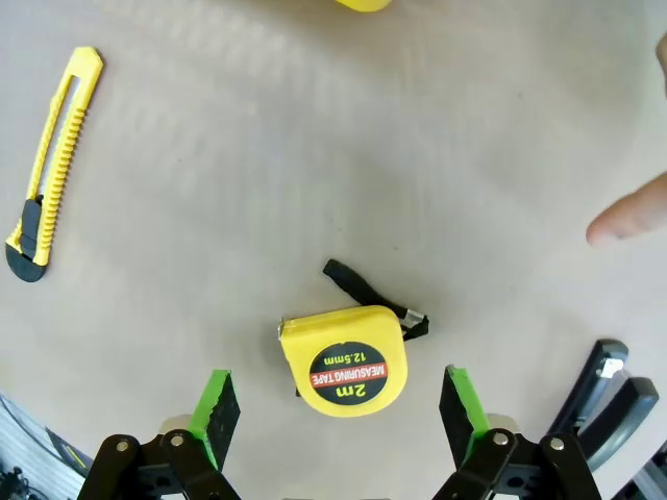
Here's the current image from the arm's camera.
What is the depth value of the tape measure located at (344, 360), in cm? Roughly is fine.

18 cm.

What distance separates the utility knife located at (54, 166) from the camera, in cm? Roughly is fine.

16 cm.

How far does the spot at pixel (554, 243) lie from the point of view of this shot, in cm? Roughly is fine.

19 cm.

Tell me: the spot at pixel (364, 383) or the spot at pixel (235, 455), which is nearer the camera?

The spot at pixel (364, 383).

